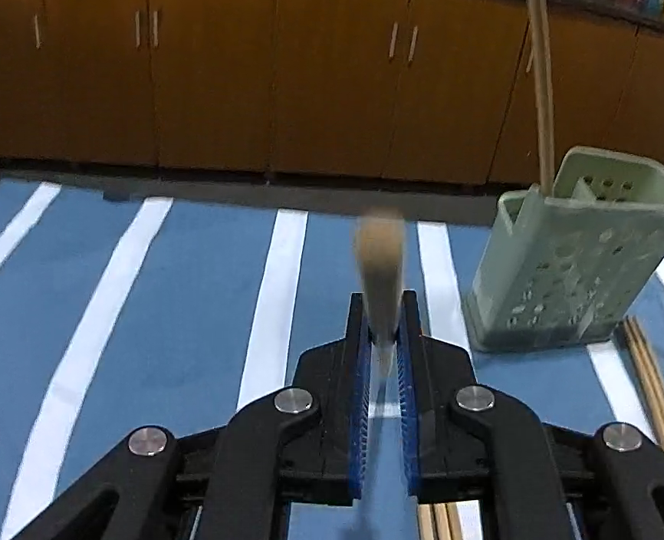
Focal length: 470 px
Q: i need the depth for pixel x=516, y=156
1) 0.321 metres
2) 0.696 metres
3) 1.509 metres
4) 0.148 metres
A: 3) 1.509 metres
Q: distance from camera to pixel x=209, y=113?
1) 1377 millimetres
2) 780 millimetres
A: 1) 1377 millimetres
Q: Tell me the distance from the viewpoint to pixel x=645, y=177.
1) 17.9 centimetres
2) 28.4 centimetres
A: 2) 28.4 centimetres
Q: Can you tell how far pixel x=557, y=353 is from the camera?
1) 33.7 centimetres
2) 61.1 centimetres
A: 1) 33.7 centimetres
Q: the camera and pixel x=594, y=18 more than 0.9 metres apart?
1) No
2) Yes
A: 2) Yes
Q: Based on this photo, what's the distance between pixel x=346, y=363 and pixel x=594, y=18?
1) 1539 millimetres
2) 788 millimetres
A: 1) 1539 millimetres
